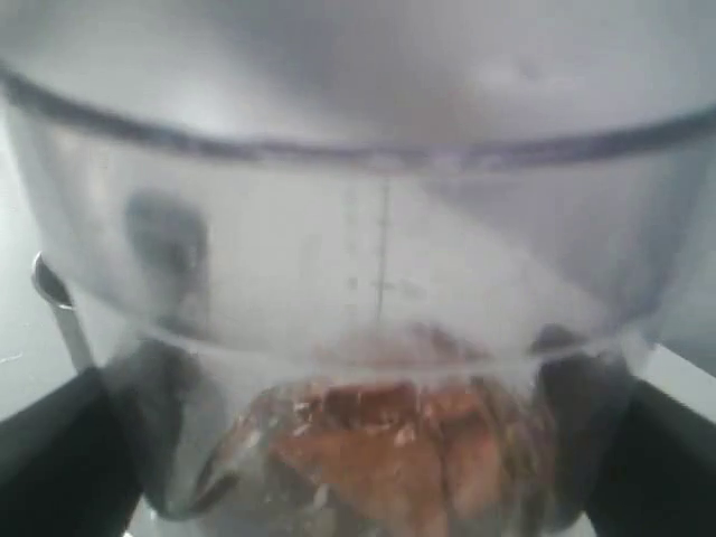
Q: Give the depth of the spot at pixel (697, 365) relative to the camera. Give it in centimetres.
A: Around 57.6 cm
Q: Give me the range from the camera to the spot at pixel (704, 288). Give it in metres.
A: Around 0.608 m
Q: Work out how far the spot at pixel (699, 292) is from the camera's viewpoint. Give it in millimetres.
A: Around 611 mm
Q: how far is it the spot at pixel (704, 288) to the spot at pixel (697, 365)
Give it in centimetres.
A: Around 8.8 cm
